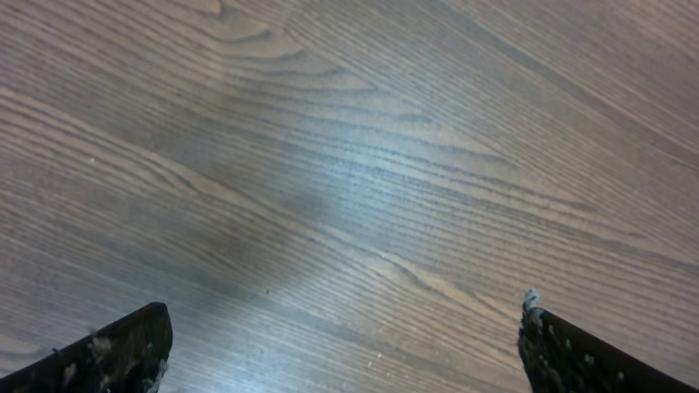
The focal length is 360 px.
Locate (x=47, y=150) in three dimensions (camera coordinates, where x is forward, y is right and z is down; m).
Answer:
(0.247, -0.213, -0.033)

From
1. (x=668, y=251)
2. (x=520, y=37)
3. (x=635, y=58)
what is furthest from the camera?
(x=668, y=251)

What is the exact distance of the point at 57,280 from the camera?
0.253 metres

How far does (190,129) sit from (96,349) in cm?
22.3

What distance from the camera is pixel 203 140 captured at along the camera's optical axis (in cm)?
26.6

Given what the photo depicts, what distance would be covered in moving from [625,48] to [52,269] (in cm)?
52.0

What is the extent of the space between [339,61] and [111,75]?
0.166 meters

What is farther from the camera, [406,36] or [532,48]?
[532,48]

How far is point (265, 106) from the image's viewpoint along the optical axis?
274 millimetres

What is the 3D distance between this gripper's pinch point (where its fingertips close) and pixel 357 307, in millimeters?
213

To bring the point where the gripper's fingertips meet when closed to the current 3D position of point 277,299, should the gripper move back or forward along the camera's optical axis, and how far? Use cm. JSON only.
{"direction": "forward", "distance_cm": 19.1}

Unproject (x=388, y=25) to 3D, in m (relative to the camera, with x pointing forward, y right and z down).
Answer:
(0.288, 0.030, -0.140)

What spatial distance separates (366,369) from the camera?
306mm

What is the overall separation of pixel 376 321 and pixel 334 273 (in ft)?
0.187

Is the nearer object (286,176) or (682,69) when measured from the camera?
(286,176)

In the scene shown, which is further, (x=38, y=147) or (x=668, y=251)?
(x=668, y=251)

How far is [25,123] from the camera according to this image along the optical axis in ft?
0.797

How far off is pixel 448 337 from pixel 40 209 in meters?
0.337

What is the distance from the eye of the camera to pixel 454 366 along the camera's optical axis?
32.3cm

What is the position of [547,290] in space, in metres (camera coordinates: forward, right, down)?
(0.337, 0.188, 0.090)

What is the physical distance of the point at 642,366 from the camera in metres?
0.064

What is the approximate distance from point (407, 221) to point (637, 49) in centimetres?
28.1

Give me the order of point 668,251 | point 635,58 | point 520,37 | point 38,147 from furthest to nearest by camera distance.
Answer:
point 668,251 > point 635,58 > point 520,37 > point 38,147

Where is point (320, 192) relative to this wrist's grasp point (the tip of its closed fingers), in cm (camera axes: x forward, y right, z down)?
(19.2, -2.4, -3.7)

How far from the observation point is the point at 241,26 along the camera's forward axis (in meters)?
0.266

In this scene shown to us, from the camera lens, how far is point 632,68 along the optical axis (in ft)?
1.109

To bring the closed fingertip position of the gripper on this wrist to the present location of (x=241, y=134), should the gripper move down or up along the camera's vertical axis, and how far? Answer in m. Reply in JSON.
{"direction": "up", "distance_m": 0.081}
